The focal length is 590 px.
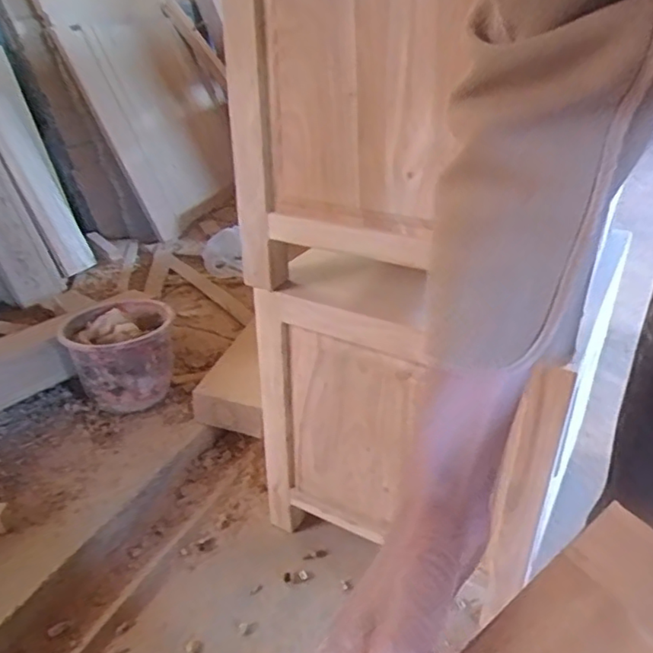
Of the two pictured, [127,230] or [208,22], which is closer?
[127,230]

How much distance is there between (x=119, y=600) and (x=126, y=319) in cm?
55.4

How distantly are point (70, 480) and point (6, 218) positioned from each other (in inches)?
32.67

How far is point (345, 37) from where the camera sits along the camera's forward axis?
612 millimetres

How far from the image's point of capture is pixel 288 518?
1049mm

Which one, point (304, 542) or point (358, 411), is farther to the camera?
point (304, 542)

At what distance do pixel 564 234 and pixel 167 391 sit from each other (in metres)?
1.090

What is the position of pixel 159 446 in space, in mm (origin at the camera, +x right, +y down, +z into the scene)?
(-325, 233, 1156)

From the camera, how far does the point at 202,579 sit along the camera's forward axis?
98.8 cm

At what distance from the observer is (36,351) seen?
3.913 ft

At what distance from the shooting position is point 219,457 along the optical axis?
1.199m

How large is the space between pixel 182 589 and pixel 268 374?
15.54 inches

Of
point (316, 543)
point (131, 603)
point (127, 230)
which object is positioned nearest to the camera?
point (131, 603)

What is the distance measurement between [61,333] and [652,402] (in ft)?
3.601

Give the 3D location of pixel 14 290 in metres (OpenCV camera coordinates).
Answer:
(-0.826, -0.096, 1.571)

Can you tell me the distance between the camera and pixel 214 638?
90.5cm

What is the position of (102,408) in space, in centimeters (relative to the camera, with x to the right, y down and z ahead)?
(-45.8, 16.7, 121.5)

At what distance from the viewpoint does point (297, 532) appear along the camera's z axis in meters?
1.066

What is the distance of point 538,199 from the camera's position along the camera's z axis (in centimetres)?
27.5

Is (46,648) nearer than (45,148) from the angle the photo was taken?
Yes

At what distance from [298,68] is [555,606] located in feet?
1.824

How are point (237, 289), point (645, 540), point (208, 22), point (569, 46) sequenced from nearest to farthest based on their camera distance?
point (569, 46)
point (645, 540)
point (237, 289)
point (208, 22)

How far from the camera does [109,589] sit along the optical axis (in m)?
0.949
